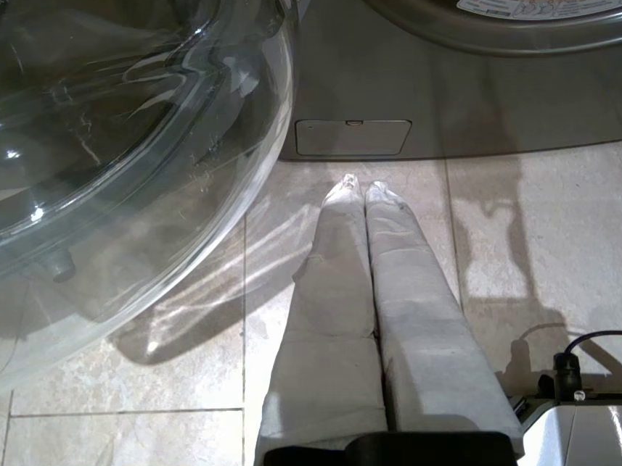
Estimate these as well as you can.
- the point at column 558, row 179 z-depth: 78.4 centimeters
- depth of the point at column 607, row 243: 75.4 centimeters
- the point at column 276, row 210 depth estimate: 76.7 centimeters
